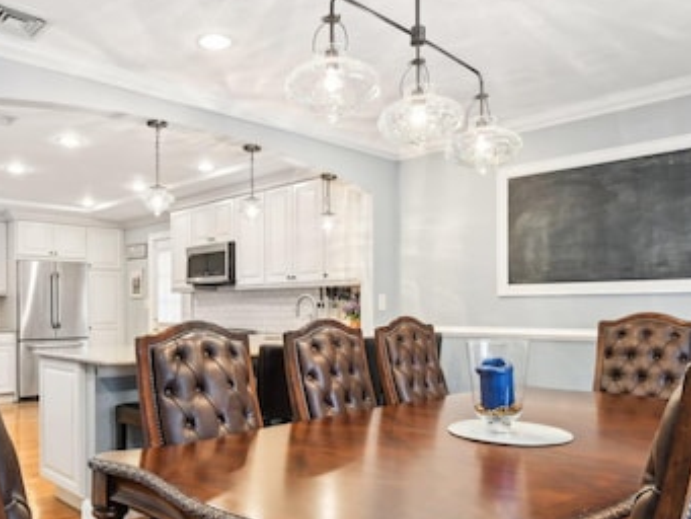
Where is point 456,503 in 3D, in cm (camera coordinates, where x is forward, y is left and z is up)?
(120, -21, -48)

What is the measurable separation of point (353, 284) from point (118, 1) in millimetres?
2958

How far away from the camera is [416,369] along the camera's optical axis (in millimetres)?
2783

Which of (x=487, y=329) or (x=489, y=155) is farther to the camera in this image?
(x=487, y=329)

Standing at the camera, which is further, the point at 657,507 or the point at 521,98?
the point at 521,98

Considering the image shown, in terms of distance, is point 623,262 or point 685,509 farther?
point 623,262

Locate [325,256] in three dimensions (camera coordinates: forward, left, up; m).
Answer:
(5.07, 0.19, 0.01)

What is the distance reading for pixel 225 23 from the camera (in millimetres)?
2731

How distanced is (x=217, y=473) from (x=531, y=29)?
2523 millimetres

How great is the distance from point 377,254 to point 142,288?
4181 millimetres

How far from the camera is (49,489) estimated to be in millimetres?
3517

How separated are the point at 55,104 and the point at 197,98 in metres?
0.85

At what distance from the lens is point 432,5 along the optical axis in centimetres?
269

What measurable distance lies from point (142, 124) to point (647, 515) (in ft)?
12.4

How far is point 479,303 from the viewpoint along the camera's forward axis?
14.8ft

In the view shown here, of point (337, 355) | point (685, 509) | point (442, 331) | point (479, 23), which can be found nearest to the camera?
point (685, 509)

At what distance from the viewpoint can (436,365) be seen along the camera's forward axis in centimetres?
293

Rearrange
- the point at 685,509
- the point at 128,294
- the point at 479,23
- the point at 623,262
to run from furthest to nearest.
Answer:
1. the point at 128,294
2. the point at 623,262
3. the point at 479,23
4. the point at 685,509

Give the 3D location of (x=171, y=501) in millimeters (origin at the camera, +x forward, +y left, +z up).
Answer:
(1220, 374, -519)

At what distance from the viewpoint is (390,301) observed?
15.9ft

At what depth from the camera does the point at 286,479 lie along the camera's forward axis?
1325mm

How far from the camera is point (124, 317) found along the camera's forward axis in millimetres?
7892

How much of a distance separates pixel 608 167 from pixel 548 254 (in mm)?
629
